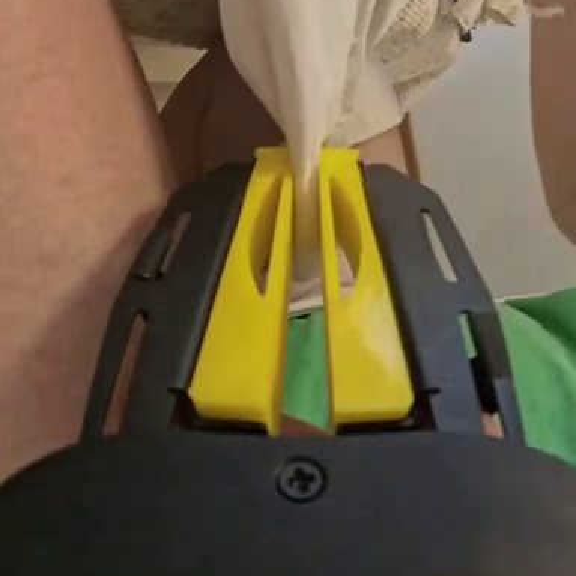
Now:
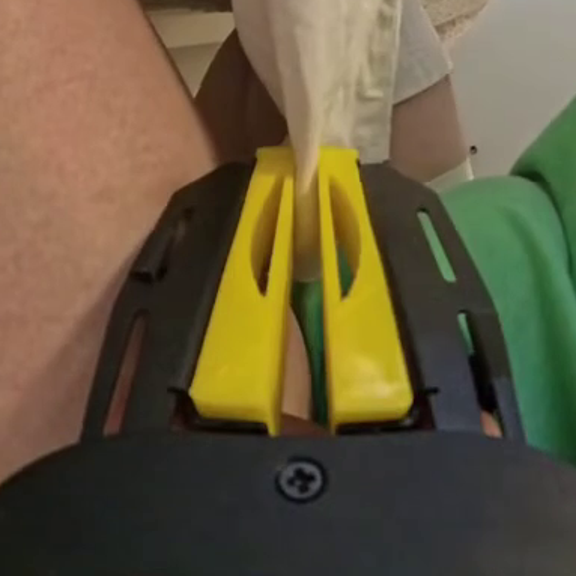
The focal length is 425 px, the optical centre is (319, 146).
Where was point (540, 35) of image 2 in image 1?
[503, 98]
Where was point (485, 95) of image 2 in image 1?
[446, 155]
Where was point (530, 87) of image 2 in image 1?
[491, 149]
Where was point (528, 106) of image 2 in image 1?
[489, 167]
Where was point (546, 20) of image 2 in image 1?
[509, 84]
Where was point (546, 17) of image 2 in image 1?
[509, 81]
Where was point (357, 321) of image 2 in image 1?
moved
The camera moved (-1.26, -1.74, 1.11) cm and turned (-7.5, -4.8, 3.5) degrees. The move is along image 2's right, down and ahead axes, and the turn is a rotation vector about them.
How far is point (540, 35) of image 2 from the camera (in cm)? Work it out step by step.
In image 1: (503, 98)
Lens distortion: too large to triangulate
Estimated depth ≈ 202.7 cm
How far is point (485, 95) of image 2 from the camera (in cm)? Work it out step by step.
In image 1: (446, 155)
Lens distortion: too large to triangulate
Estimated depth ≈ 224.9 cm
